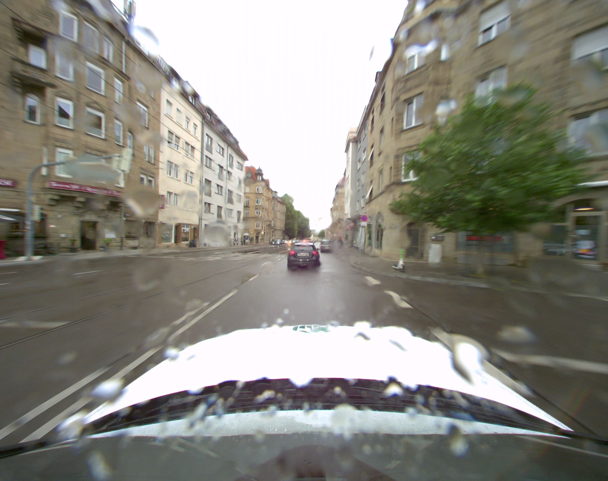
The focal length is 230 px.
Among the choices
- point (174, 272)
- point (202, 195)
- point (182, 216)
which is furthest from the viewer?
point (202, 195)

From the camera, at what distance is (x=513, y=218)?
23.3ft

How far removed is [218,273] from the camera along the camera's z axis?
34.8 ft

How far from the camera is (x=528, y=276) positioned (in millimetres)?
9086

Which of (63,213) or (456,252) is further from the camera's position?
(63,213)

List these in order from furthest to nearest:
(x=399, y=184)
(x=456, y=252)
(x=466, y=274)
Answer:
(x=399, y=184), (x=456, y=252), (x=466, y=274)

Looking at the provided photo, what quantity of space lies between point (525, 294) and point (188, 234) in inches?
1342

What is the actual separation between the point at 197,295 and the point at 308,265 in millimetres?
6225

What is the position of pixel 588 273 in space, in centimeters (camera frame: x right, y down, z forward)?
(1183, 144, 961)

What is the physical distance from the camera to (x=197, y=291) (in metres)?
6.77

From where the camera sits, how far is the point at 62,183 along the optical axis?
640 inches

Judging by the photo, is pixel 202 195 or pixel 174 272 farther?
pixel 202 195

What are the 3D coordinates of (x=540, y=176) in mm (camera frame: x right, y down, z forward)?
(6630, -1764, 6508)

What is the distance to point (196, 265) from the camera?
13053 millimetres

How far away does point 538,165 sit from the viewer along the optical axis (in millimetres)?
6980

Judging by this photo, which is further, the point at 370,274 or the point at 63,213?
the point at 63,213

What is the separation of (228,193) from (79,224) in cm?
2813

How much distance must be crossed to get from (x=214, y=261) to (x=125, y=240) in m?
12.4

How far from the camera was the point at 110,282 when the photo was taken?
25.4 ft

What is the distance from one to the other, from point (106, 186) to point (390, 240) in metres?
22.7

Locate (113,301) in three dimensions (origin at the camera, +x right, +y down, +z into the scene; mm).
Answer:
(-4761, 1493, 5556)

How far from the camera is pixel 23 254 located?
621 inches

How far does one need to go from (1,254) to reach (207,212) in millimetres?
23036
